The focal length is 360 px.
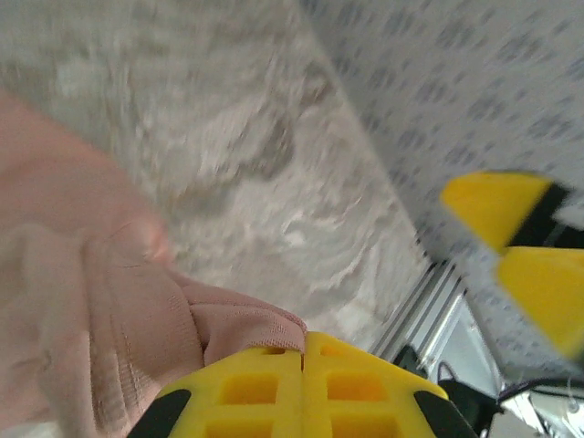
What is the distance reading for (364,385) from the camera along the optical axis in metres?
0.071

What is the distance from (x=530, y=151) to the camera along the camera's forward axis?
0.515m

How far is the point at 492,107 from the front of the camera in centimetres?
51.8

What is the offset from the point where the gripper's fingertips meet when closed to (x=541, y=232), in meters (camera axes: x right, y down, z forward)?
(0.158, -0.027, 0.137)

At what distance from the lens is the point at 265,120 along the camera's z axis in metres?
0.472

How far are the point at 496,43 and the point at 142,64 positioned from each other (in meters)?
0.449

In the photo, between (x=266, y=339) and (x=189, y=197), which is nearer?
(x=266, y=339)

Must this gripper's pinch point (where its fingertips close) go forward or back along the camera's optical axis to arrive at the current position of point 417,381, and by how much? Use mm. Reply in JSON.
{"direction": "back", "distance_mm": 27}

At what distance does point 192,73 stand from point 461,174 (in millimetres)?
450

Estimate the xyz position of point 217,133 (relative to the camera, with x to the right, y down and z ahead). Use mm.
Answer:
(-94, -102, 425)

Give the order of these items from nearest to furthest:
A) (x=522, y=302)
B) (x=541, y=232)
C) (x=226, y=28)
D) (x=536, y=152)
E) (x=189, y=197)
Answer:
(x=522, y=302) < (x=541, y=232) < (x=189, y=197) < (x=226, y=28) < (x=536, y=152)

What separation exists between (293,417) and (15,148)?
0.321 metres

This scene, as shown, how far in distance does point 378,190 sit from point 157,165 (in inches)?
14.09

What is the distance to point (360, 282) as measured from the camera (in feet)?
1.743

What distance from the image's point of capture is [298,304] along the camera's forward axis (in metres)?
0.454

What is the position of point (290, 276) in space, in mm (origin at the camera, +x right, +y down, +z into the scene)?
(-7, 71, 454)

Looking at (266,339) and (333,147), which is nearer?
(266,339)

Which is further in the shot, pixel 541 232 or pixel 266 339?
pixel 541 232

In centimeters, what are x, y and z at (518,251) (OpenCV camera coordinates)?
(8.6, 1.2, 13.8)

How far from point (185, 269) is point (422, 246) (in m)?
0.439

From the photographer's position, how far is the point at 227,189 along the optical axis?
0.419 metres

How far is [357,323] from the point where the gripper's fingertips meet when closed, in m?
0.442

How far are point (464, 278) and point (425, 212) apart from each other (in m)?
0.157

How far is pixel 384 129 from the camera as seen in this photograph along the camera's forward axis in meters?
0.650

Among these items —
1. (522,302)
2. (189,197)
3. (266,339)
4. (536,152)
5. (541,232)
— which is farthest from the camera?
(536,152)

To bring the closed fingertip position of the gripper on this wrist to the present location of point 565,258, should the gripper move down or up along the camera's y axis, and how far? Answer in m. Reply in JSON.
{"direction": "up", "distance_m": 0.020}

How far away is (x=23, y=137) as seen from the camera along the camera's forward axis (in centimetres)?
28.3
